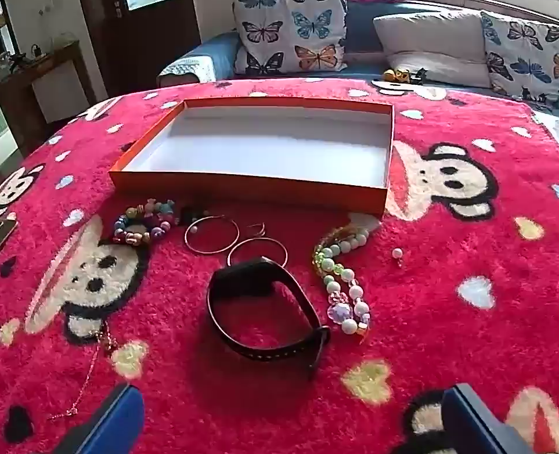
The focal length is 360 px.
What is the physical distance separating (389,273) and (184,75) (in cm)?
138.8

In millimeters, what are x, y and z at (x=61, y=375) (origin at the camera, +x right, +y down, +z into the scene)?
(-167, 104, 215)

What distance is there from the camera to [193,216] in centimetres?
33.5

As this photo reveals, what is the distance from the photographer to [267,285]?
25.6 centimetres

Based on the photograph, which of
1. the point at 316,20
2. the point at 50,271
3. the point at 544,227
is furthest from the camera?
the point at 316,20

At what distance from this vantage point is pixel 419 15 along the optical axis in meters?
1.517

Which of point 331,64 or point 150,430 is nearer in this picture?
point 150,430

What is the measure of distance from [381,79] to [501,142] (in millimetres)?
1284

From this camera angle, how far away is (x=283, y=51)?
166.9 centimetres

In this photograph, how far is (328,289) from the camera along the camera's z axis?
24.7 cm

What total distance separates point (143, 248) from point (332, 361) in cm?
19.9

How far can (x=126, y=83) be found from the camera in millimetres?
2471

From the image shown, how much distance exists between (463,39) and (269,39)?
3.254 ft

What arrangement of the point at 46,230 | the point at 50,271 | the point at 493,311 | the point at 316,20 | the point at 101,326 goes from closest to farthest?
the point at 493,311, the point at 101,326, the point at 50,271, the point at 46,230, the point at 316,20

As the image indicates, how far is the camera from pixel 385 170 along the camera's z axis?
1.181 feet

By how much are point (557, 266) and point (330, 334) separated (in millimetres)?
209

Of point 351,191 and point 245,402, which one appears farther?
point 351,191

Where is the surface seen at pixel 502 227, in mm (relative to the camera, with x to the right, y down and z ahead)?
(200, -7, 276)

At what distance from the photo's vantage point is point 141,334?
23.7 centimetres

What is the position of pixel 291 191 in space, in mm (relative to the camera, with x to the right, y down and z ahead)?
(11, -32, 320)

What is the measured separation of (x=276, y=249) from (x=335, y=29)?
174.7 centimetres

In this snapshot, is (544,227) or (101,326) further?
(544,227)

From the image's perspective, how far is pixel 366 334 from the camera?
0.708 ft
